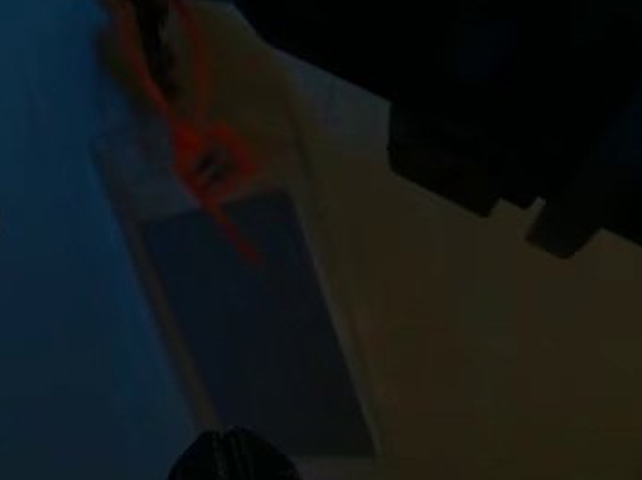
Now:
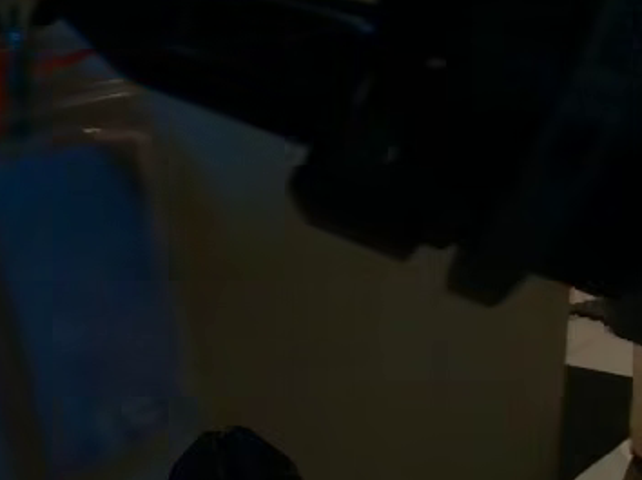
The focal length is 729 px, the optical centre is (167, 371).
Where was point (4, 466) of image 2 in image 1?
[117, 476]
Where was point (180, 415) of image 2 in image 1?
[279, 436]
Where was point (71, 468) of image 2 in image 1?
out of view
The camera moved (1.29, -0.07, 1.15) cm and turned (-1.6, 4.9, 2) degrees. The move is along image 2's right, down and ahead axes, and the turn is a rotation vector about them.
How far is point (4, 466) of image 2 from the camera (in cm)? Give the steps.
Same point in image 1: (117, 476)
Lens distortion: small
Without the rotation = (117, 476) rotated by (1.6, -4.9, -2) degrees = (58, 459)
Shift in x = 58 - 4 = 54 px
Pixels from centre = 58 - 167 = -109 px
Depth = (focal length * move right - pixels from centre * move ahead) / shift = (729 * 1.29 - (-109) * 1.15) / 54 = (940.41 - (-125.35)) / 54 = 1065.76 / 54 = 19.7 cm
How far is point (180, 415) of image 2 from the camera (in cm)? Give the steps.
Same point in image 1: (279, 436)
Lens distortion: small
Without the rotation = (279, 436) rotated by (1.6, -4.9, -2) degrees = (218, 412)
Shift in x = 218 - 180 = 38 px
Pixels from centre = 218 - 167 = 51 px
Depth = (focal length * move right - pixels from centre * move ahead) / shift = (729 * 1.29 - 51 * 1.15) / 38 = (940.41 - 58.65) / 38 = 881.76 / 38 = 23.2 cm
